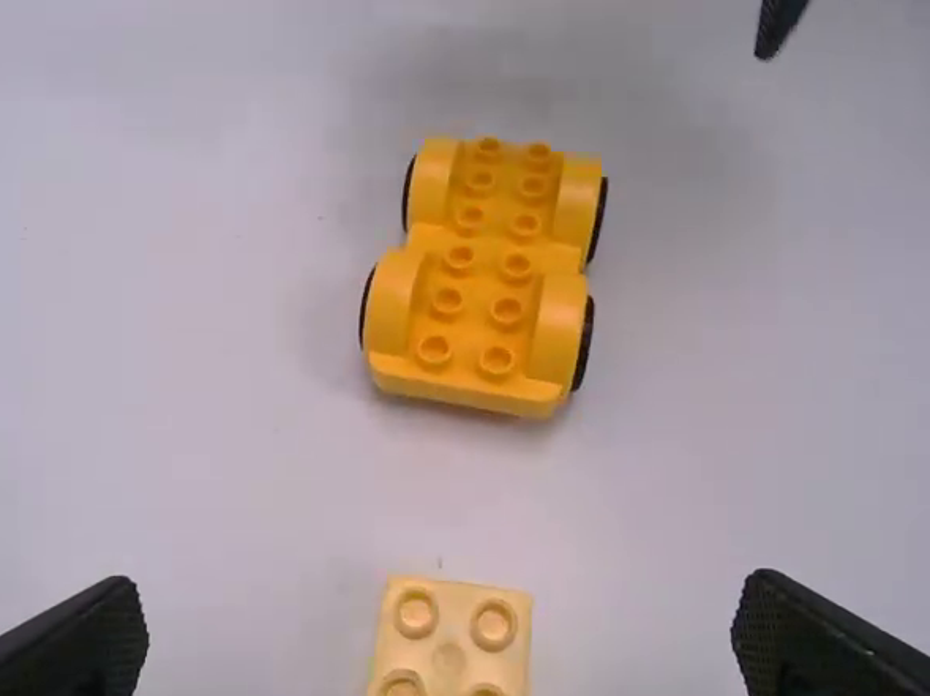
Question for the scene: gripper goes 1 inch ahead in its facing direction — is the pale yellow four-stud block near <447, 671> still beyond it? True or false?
False.
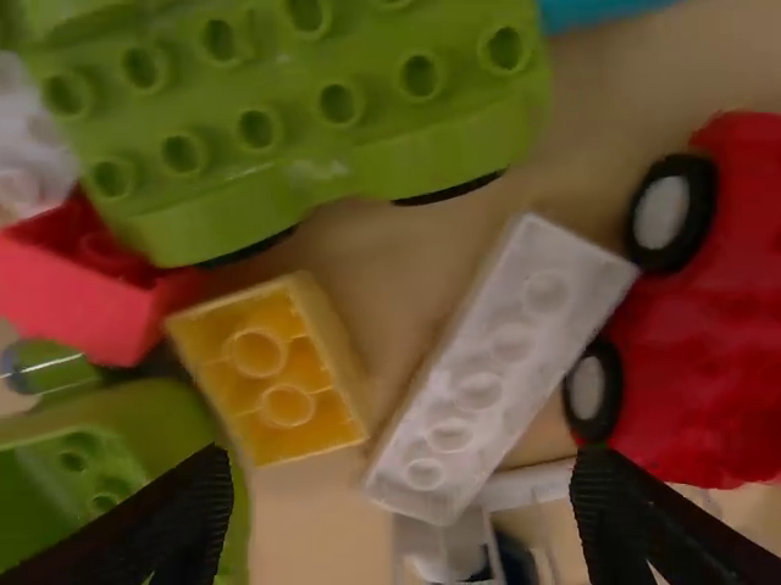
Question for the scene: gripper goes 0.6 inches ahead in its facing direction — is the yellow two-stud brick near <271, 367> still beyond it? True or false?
True.
